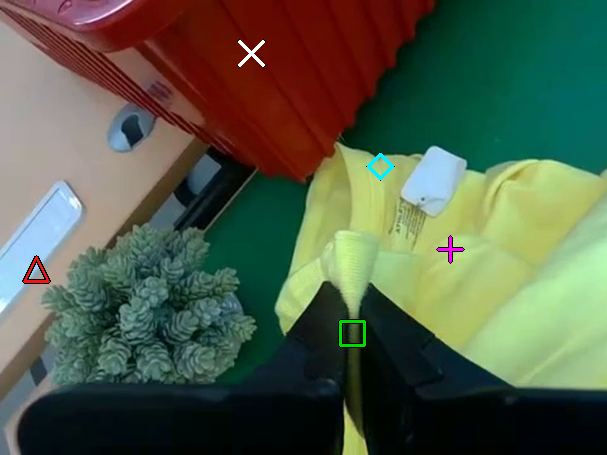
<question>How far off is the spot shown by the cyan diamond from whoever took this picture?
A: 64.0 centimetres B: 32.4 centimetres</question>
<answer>B</answer>
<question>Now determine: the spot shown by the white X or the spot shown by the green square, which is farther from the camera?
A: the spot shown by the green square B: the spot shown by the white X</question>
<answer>B</answer>
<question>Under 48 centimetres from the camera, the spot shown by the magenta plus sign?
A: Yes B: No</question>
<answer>A</answer>
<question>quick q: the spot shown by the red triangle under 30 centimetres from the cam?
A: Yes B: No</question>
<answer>B</answer>
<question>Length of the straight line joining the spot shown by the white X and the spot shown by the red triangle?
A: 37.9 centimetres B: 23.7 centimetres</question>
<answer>A</answer>
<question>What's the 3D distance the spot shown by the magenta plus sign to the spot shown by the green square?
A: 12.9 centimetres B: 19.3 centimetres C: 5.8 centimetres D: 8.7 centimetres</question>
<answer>B</answer>
